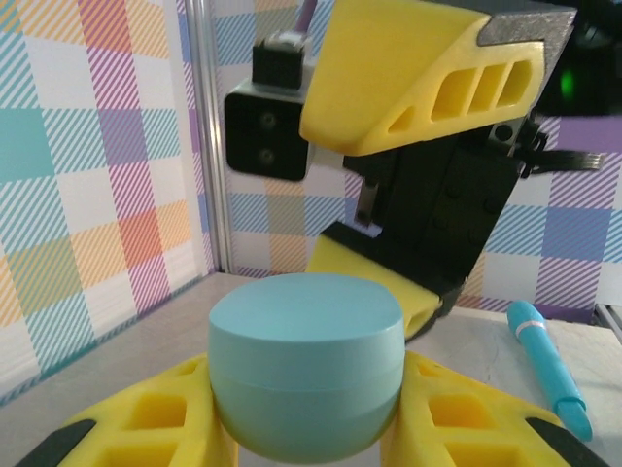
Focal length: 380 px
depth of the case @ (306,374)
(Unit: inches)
Approx. 2.4 in

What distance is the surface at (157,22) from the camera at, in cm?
Approx. 67.8 cm

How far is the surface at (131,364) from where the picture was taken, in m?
Approx. 0.524 m

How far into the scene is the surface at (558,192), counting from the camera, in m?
Approx. 0.617 m

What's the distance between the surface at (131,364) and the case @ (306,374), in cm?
Approx. 54.6 cm

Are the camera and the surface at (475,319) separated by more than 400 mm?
Yes

